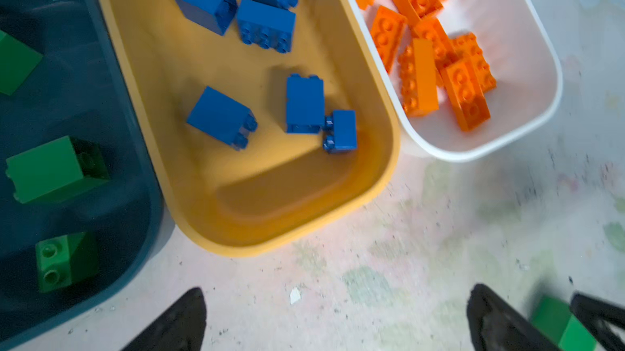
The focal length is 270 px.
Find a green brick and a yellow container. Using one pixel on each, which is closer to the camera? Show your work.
Green brick: pixel (56, 171), depth ≈ 18.5 cm
Yellow container: pixel (247, 200), depth ≈ 23.2 cm
Compare the depths: 18.5 < 23.2
Closer: green brick
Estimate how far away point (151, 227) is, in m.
0.162
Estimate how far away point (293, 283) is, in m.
0.232
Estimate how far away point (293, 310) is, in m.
0.229
